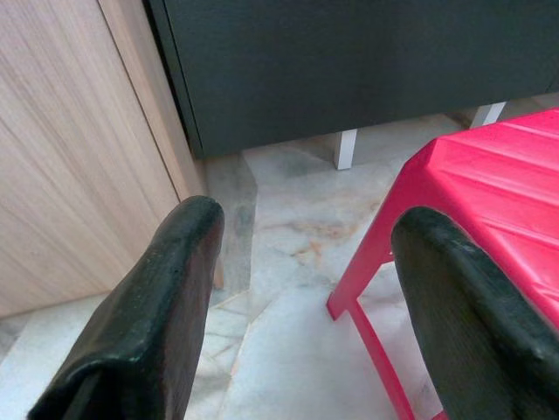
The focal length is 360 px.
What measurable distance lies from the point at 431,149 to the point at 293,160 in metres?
0.647

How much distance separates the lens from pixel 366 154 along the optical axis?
1017 millimetres

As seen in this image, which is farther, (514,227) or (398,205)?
(398,205)

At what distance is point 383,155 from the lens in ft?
3.326

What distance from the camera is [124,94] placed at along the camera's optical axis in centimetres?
37.3

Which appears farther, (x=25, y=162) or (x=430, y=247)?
(x=25, y=162)

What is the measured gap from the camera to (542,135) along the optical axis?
0.381 metres

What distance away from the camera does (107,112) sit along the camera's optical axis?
38.4 cm

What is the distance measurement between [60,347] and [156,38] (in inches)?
23.74

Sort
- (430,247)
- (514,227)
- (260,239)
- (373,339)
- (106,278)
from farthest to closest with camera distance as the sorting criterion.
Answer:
(260,239) → (106,278) → (373,339) → (514,227) → (430,247)

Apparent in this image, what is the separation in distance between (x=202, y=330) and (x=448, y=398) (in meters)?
0.059

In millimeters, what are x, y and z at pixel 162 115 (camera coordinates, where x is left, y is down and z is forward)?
(144, -112, 430)

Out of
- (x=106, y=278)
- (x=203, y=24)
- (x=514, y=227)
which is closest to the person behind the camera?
(x=514, y=227)

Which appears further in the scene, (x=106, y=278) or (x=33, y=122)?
(x=106, y=278)

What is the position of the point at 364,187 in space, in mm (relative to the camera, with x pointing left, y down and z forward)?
(-218, -54, 940)

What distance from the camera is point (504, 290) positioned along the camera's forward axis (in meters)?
0.064

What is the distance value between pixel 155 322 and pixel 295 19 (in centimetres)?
56.4

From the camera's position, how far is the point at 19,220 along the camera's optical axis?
47.3 centimetres

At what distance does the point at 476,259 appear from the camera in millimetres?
72

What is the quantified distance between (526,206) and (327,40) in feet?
1.295

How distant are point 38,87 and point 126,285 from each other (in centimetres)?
37.5

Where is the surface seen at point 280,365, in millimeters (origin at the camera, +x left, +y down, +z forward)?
(2, 296, 669)

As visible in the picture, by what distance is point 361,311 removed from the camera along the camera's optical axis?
59.5 centimetres
